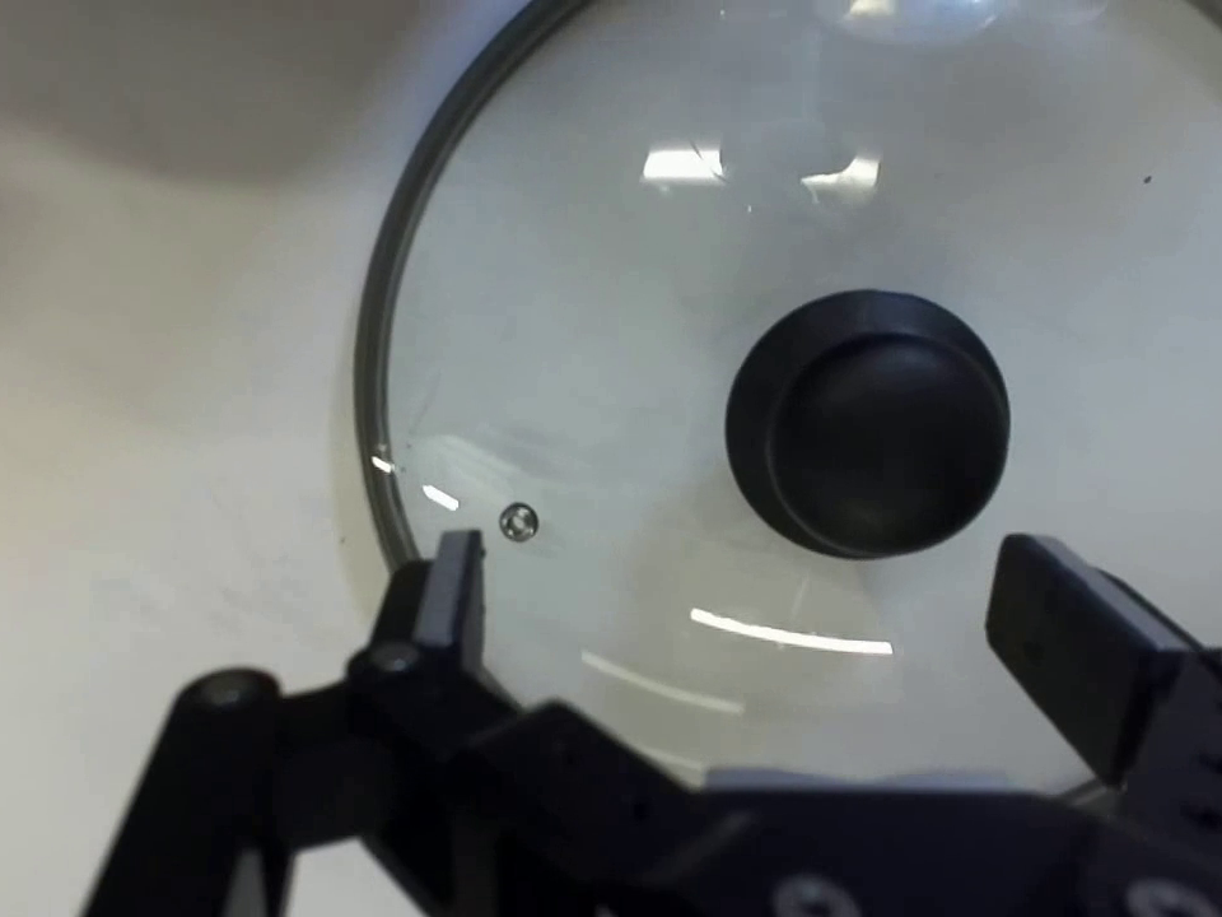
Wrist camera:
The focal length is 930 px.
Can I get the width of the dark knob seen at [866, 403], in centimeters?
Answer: 6.0
